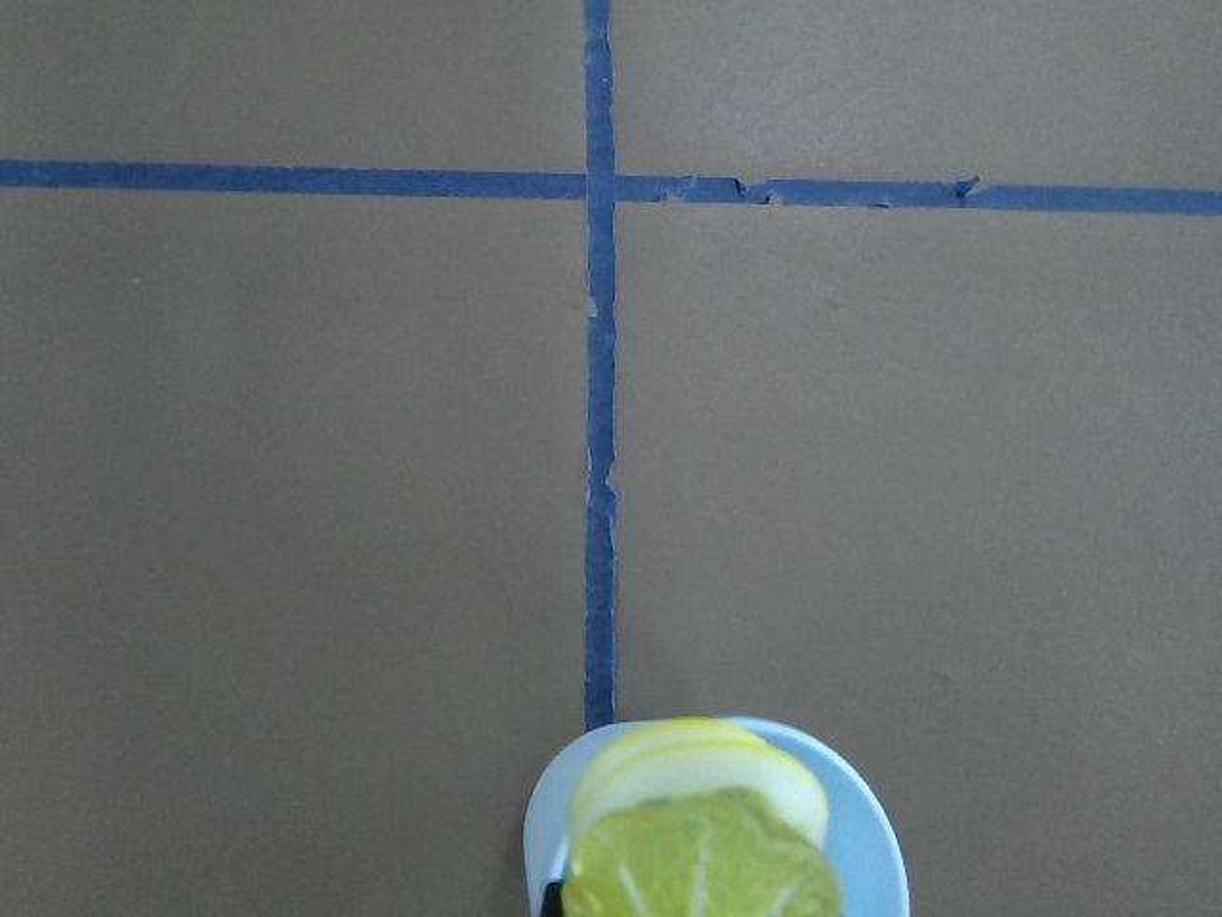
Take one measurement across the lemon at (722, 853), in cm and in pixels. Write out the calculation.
Physical size ≈ 5.3 cm
Edges: (573, 853), (820, 853)
Apparent size = 820 − 573 = 247 px
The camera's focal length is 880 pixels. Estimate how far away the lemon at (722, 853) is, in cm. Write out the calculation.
Distance from the camera = focal length × physical size / apparent size = 880 × 5.3 / 247 = 18.9 cm
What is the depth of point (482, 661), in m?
0.27
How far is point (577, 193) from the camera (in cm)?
30.3
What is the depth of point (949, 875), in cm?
26.1
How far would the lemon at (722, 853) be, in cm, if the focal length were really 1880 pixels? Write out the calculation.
Distance from the camera = focal length × physical size / apparent size = 1880 × 5.3 / 247 = 40.3 cm
